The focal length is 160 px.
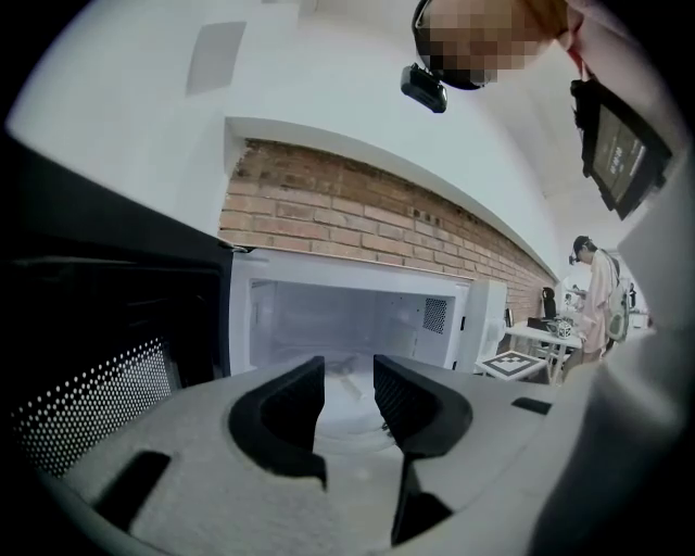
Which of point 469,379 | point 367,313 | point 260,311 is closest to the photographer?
point 469,379

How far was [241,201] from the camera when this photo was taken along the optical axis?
44.4 centimetres

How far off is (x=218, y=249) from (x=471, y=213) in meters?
1.17

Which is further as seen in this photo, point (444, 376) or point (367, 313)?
point (367, 313)

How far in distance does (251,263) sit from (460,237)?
96.4 centimetres

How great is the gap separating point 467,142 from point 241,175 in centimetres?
102.6

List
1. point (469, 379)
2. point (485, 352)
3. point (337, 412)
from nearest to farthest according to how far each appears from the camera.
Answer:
point (469, 379) < point (337, 412) < point (485, 352)

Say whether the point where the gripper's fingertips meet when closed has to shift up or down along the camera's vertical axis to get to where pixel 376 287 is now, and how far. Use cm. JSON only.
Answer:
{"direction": "up", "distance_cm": 4.1}

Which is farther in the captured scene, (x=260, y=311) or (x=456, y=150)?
(x=456, y=150)

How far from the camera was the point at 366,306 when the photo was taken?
18.95 inches

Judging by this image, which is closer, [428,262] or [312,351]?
[312,351]

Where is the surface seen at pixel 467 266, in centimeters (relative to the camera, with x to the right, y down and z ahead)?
(66.2, -5.1, 78.7)

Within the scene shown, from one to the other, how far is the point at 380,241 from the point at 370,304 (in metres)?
0.25

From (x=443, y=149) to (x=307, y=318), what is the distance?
814 millimetres

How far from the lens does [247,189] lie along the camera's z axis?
448 mm

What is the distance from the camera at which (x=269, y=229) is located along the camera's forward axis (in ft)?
1.56

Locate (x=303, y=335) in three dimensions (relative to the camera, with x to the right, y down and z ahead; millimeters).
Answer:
(-118, 160, 422)

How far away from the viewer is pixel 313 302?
433 mm

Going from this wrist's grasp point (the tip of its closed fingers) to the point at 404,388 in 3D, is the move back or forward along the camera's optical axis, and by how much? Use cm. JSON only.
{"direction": "back", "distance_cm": 3.6}

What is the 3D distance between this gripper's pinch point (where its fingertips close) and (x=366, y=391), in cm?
20.2

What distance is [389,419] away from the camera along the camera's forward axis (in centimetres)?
8.3

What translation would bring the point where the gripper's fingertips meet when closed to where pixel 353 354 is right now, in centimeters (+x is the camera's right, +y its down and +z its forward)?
(0.8, 15.3, 29.5)

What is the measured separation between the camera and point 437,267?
702 millimetres

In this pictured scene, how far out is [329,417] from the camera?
0.588ft

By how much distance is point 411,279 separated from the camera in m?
0.20

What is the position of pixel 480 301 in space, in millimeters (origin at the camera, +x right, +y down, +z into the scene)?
(214, 41, 220)

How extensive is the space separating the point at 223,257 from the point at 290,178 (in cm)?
51.0
